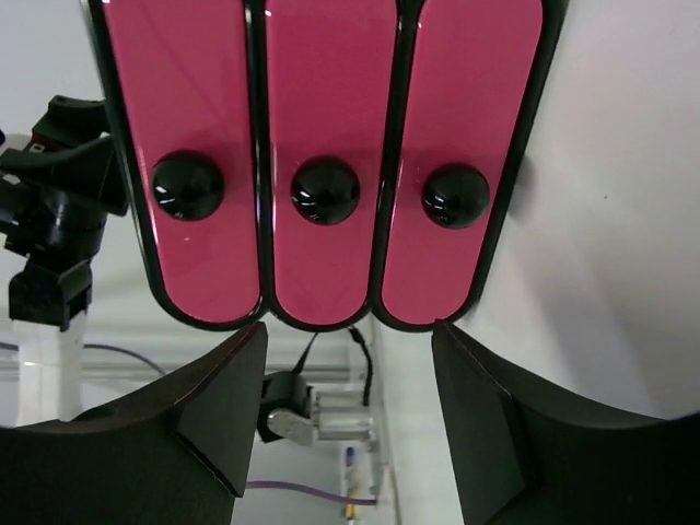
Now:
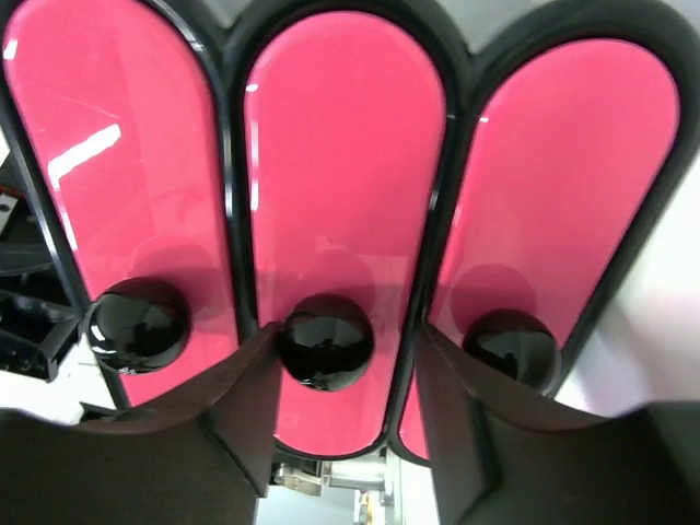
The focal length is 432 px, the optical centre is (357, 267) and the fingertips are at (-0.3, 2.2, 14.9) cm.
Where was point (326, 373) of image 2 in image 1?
[326, 206]
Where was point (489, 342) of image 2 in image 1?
[440, 184]
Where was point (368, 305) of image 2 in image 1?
[353, 164]
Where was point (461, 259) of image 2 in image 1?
[415, 129]
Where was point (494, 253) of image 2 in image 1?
[437, 123]
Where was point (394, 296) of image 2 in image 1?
[371, 158]
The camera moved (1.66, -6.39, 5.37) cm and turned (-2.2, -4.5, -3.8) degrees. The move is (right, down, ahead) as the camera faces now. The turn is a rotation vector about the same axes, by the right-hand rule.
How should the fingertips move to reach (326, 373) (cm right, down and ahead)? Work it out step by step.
In image 1: (326, 206)
Lens distortion: small
Without the rotation = (326, 206) rotated by (2.2, 4.5, 3.8) degrees = (365, 188)
Disparity in y = 188 - 373 = -185 px
Pixels from centre = 188 - 267 = -79 px
Depth = (focal length * move down - pixels from centre * move ahead) / disparity = (432 * (-6.39) - (-79) * 5.37) / (-185) = (-2760.48 - (-424.23)) / (-185) = -2336.25 / (-185) = 12.6 cm
Right of the camera = (x - centre x) * depth / focal length = (326 - 357) * 12.6 / 432 = -0.9 cm
Down from the camera = (y - centre y) * depth / focal length = (373 - 267) * 12.6 / 432 = 3.1 cm
From the fingertips = (right, down, depth) - fingertips = (-0.9, 3.1, 12.6) - (-0.3, 2.2, 14.9) = (-0.6, 0.9, -2.3) cm
Would the fingertips close on that exact spot? maybe
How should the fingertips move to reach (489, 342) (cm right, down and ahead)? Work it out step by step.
In image 1: (440, 184)
Lens distortion: small
Without the rotation = (440, 184) rotated by (2.2, 4.5, 3.8) degrees = (483, 172)
Disparity in y = 172 - 342 = -170 px
Pixels from centre = 172 - 267 = -95 px
Depth = (focal length * move down - pixels from centre * move ahead) / disparity = (432 * (-6.39) - (-95) * 5.37) / (-170) = (-2760.48 - (-510.15)) / (-170) = -2250.33 / (-170) = 13.2 cm
Right of the camera = (x - centre x) * depth / focal length = (489 - 357) * 13.2 / 432 = 4.0 cm
Down from the camera = (y - centre y) * depth / focal length = (342 - 267) * 13.2 / 432 = 2.3 cm
From the fingertips = (right, down, depth) - fingertips = (4.0, 2.3, 13.2) - (-0.3, 2.2, 14.9) = (4.3, 0.1, -1.7) cm
Would the fingertips close on that exact spot? maybe
